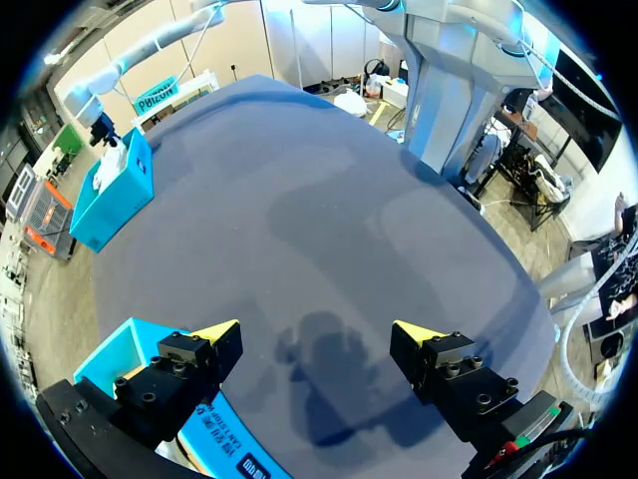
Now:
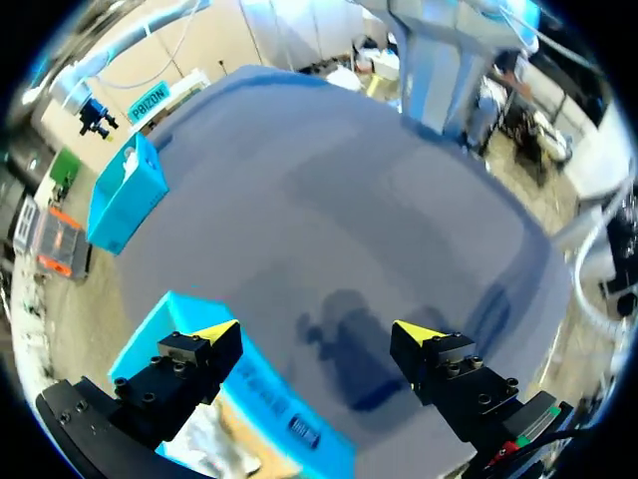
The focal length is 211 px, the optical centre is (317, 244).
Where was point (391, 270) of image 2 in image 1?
[368, 318]
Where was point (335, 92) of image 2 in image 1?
[339, 116]
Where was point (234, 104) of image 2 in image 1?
[235, 115]
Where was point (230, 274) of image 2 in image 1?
[202, 298]
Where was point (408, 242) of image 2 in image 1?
[390, 290]
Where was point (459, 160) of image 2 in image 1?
[452, 202]
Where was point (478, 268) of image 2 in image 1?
[462, 321]
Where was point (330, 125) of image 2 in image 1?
[326, 151]
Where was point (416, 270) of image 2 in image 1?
[395, 320]
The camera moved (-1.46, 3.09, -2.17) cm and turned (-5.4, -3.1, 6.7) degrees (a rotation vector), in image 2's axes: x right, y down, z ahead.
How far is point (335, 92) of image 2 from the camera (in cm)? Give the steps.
In image 1: (339, 116)
Lens distortion: too large to triangulate
Depth ≈ 54.0 cm
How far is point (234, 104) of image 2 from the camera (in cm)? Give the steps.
In image 1: (235, 115)
Lens distortion: too large to triangulate
Depth ≈ 61.6 cm
